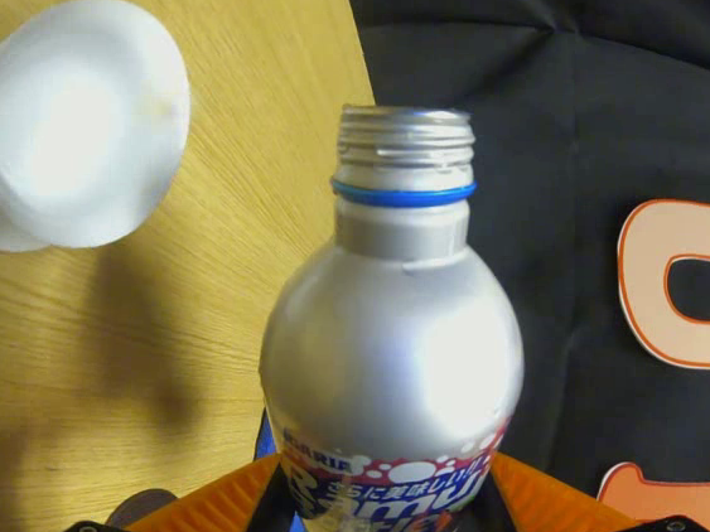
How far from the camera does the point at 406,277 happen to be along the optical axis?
75mm

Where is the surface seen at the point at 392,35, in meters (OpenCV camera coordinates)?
(0.049, -0.376, 0.493)

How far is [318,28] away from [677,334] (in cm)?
50.8

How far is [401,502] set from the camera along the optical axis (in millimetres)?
81

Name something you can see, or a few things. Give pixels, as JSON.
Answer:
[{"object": "water bottle", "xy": [391, 356]}]

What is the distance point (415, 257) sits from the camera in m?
0.076

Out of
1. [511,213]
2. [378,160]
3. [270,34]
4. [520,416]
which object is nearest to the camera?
[378,160]

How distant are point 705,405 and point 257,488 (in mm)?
427

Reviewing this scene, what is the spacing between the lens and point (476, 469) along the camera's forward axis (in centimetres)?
8.5

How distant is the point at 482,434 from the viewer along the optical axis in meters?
0.076

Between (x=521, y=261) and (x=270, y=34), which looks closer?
(x=270, y=34)

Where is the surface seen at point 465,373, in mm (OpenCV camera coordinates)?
(21, 23, 73)

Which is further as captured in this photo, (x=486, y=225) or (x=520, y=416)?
(x=486, y=225)

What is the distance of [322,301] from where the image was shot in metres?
0.077

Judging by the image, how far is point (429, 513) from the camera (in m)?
0.086

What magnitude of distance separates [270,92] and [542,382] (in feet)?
1.248

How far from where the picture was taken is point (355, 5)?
1.620 feet

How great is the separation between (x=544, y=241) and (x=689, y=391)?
9.85 inches
